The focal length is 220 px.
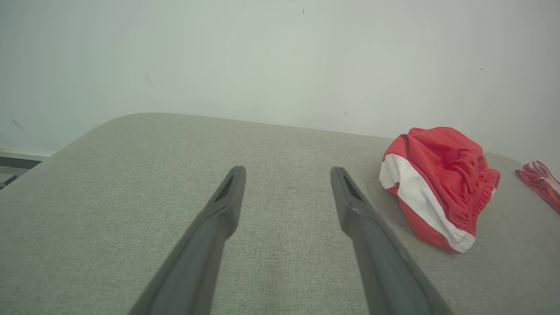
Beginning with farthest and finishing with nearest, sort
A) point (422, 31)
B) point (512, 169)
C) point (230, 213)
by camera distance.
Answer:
1. point (422, 31)
2. point (512, 169)
3. point (230, 213)

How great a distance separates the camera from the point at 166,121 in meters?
0.429

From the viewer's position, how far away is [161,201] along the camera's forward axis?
24.2 centimetres

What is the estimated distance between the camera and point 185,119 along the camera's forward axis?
449 millimetres

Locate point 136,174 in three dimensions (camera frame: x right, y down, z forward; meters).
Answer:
(-0.189, 0.031, 0.274)

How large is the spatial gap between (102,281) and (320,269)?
0.188m

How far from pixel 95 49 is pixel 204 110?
0.322 m

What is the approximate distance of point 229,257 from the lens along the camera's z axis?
198 mm

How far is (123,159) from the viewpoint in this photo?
300 mm

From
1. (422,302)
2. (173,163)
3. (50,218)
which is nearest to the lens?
(422,302)

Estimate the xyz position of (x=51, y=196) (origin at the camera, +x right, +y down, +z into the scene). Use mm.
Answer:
(-264, 53, 230)

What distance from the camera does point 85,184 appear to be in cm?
25.1

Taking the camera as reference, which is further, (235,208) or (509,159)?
(509,159)

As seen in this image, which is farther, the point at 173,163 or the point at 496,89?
the point at 496,89

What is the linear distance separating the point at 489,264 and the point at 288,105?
0.542 m

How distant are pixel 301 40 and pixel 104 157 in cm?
50.9

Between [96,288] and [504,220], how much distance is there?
1.613ft

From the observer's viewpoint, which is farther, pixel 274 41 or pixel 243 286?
pixel 274 41

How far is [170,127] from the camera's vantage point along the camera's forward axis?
1.320ft

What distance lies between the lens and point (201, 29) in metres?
0.539

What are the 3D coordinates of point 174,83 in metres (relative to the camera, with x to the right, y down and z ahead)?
(-0.301, -0.193, 0.601)

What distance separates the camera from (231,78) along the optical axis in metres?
0.600

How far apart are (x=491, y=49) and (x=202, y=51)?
2.721 ft
